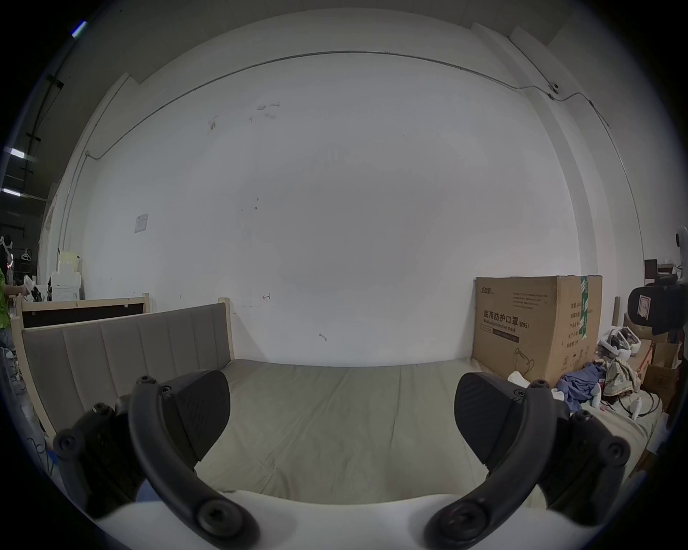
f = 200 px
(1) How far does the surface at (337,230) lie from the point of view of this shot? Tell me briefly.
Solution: Maybe 1.122 meters.
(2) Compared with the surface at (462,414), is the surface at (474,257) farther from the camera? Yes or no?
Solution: yes
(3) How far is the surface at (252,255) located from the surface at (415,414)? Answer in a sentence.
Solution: That's roughly 1.152 meters.
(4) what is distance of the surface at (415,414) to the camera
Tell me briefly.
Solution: Estimated at 0.584 meters.
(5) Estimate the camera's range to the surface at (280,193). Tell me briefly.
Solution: About 1.143 meters from the camera.
